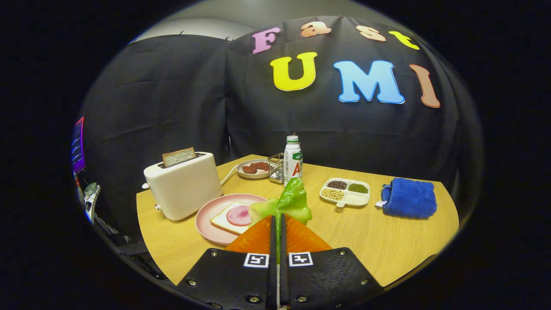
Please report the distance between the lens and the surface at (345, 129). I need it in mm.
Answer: Around 654 millimetres.
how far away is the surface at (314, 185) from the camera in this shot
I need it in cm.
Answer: Its depth is about 51.1 centimetres.
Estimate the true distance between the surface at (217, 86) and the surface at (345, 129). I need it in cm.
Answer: About 100.9 centimetres.
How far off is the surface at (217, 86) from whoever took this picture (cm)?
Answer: 90.7 centimetres from the camera.
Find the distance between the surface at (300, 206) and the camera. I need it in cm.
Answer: Approximately 16.1 centimetres.
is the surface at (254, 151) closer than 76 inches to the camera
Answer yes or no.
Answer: yes
